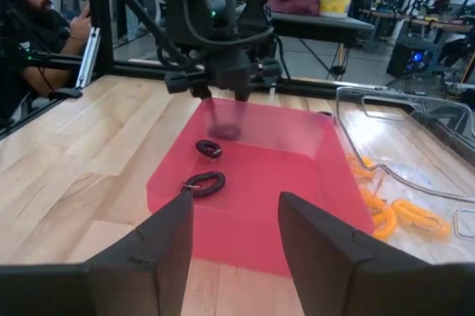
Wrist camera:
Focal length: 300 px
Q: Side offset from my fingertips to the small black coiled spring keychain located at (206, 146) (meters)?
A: left: 0.018m
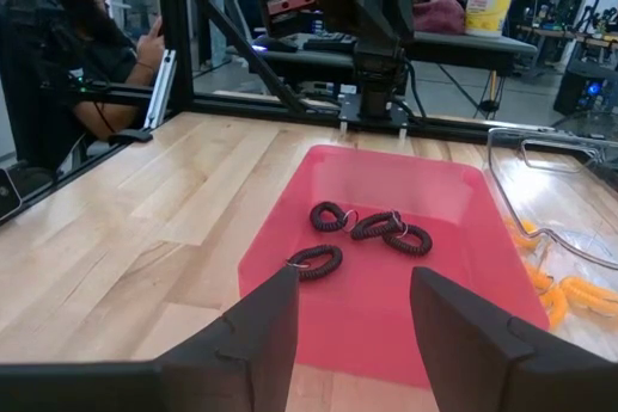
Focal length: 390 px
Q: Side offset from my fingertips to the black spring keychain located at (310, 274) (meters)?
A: left: 0.022m
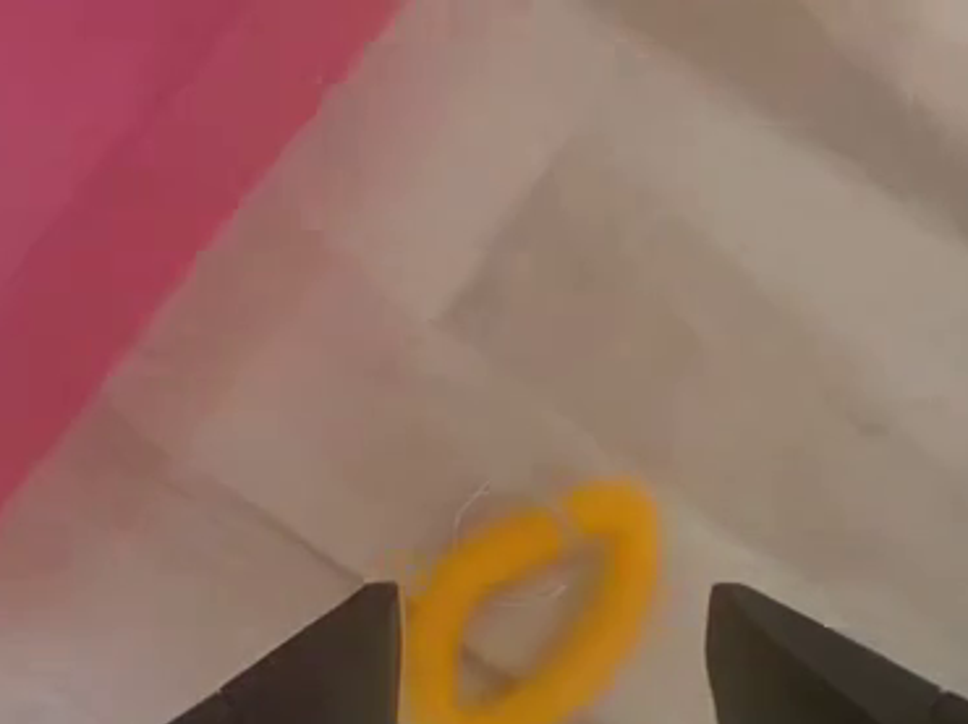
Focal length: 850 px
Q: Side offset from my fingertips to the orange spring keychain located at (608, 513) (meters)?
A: right: 0.015m
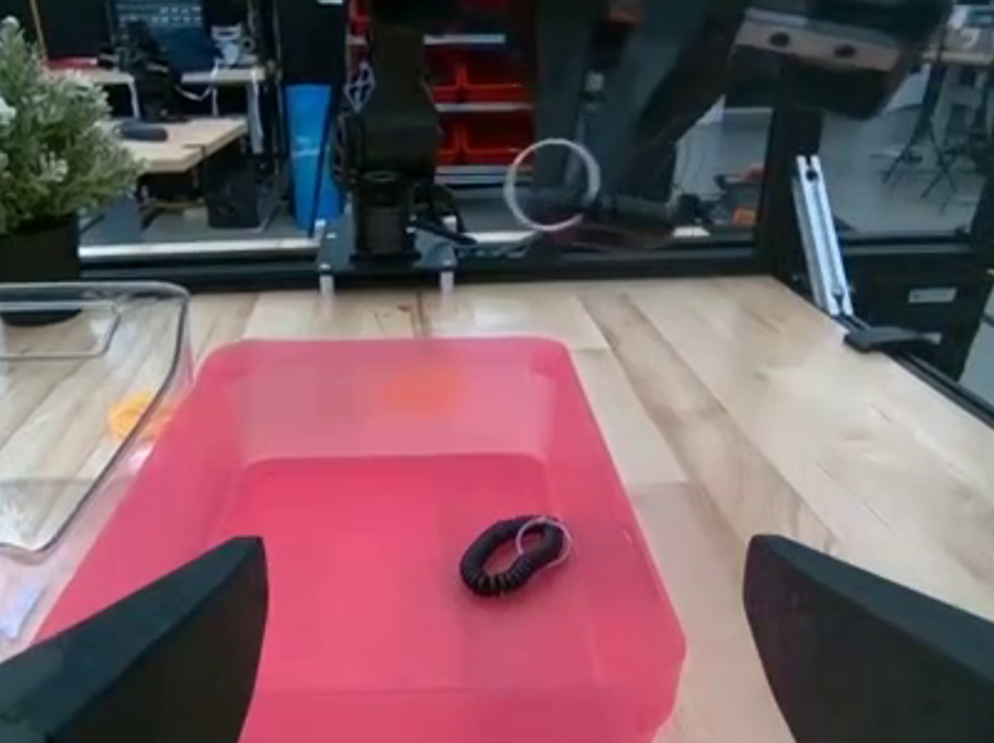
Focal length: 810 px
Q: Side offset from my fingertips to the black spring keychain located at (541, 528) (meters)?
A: right: 0.037m
